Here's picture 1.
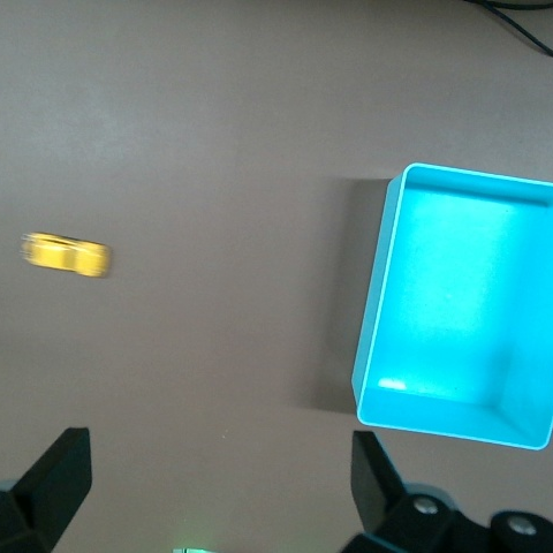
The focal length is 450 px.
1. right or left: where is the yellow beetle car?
left
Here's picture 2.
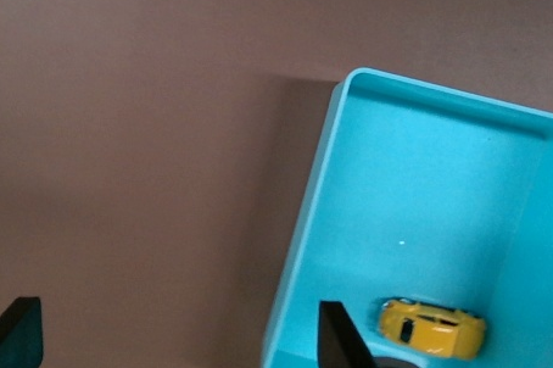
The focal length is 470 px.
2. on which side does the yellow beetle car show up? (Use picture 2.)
right
